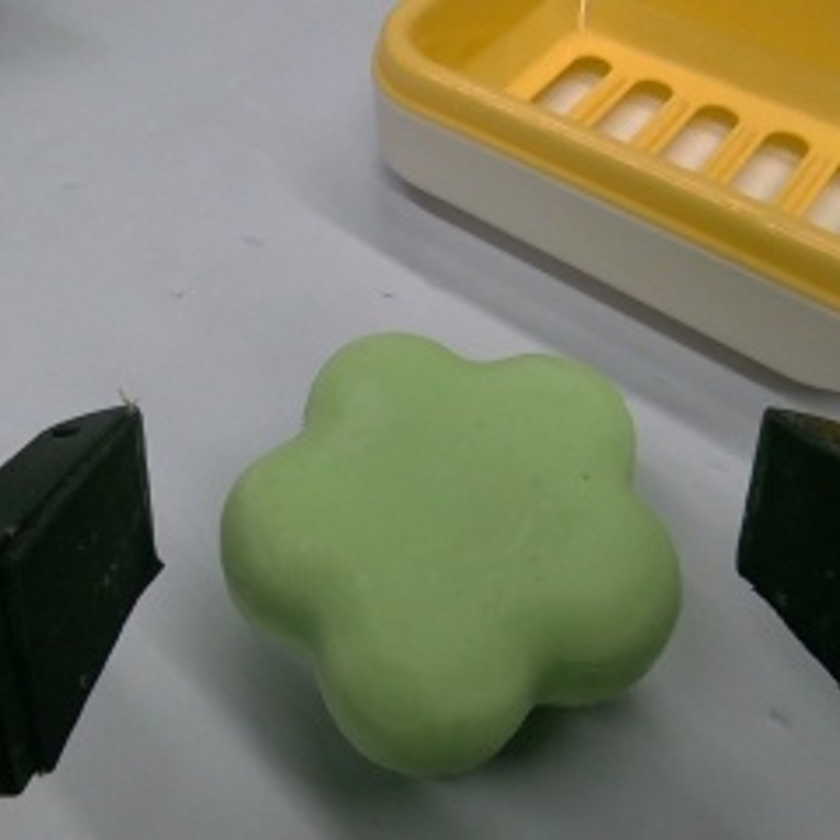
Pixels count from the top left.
Do you know how wide the green soap @ (x=449, y=551) is? Give it in centimetres. Digits only. 5.8
Which one is more distant from the lens: the green soap @ (x=449, y=551) or the yellow soap dish @ (x=792, y=162)? yellow soap dish
